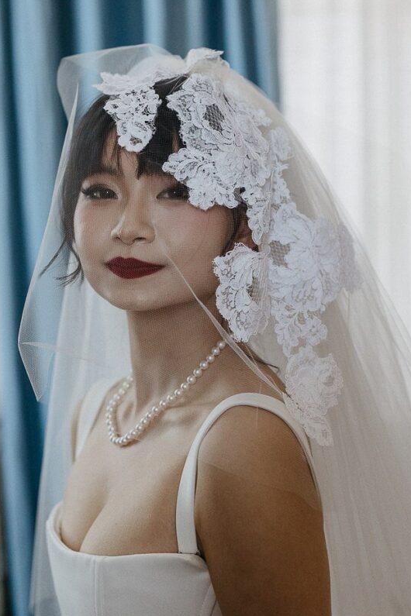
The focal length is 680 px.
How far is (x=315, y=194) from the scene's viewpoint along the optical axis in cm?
90

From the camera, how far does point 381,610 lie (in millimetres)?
852

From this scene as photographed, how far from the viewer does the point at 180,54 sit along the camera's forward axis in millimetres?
1803

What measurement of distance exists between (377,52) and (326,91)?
173 mm

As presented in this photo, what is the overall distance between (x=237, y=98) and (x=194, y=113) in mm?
101

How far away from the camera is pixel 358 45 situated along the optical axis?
1.94 m

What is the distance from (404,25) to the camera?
1.94 meters

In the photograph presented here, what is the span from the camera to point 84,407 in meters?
1.11

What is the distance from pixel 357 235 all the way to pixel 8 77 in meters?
1.21

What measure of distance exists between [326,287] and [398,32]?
138cm

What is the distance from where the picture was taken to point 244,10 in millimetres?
1799

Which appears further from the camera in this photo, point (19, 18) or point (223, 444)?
point (19, 18)

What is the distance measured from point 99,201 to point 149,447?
0.33m

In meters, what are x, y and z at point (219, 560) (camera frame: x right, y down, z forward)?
(0.02, 0.29, 0.76)

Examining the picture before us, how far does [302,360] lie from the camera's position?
0.81 metres

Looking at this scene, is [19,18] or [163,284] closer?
[163,284]

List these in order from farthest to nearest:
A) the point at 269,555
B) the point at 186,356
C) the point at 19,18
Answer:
the point at 19,18, the point at 186,356, the point at 269,555

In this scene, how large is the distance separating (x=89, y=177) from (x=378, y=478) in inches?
20.9

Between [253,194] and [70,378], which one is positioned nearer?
[253,194]

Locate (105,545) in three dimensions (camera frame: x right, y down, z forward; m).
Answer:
(-0.13, 0.30, 0.85)

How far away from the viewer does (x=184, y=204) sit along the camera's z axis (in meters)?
0.80

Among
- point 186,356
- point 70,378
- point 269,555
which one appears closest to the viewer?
point 269,555

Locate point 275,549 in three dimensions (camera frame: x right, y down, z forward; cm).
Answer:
(8, 27, 74)
